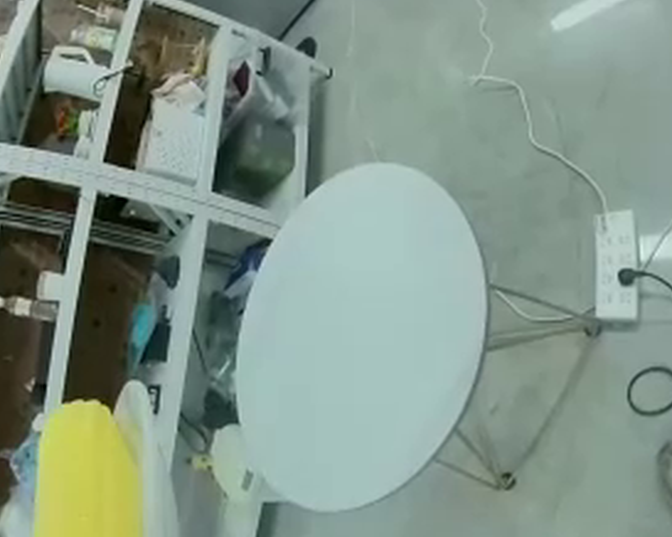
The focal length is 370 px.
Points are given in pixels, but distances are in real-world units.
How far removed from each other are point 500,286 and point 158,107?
1.287 metres

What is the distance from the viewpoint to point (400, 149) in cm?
149.4

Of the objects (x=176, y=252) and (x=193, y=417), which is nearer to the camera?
(x=176, y=252)

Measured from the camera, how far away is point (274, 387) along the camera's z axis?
1.900ft

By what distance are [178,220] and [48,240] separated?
68.7 centimetres

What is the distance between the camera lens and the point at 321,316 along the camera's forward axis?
0.551 metres

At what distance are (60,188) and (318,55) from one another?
1.553m

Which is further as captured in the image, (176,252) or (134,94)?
(134,94)

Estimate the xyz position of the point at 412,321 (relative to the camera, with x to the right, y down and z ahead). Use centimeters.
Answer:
(8.3, 5.5, 43.1)

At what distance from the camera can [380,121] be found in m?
1.613

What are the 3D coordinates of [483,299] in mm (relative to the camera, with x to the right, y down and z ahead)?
(136, 24, 370)

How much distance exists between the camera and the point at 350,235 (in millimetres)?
552

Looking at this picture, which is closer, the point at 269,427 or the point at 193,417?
the point at 269,427

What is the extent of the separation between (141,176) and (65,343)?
648mm

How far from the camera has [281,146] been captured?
165.4 cm

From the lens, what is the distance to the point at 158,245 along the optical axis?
1709mm

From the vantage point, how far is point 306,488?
45.2 cm

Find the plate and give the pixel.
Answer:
[151, 471]
